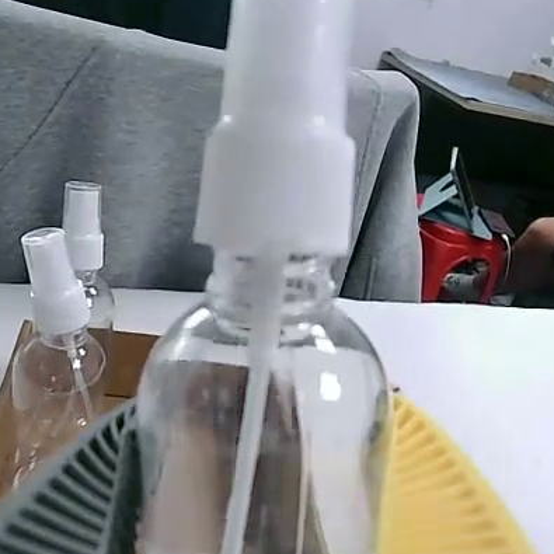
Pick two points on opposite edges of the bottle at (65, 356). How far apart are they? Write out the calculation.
Real size: about 4.2 cm
Endpoints: (16, 356), (105, 356)
Size in the image = 105 - 16 = 89 px
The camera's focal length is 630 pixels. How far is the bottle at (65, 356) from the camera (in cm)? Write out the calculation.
Depth = focal length * real size / size in the image = 630 * 4.2 / 89 = 29.7 cm
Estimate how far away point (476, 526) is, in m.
0.08
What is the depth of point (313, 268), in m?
0.09
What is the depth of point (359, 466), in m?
0.10
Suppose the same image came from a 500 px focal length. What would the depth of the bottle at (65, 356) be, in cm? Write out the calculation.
Depth = focal length * real size / size in the image = 500 * 4.2 / 89 = 23.6 cm
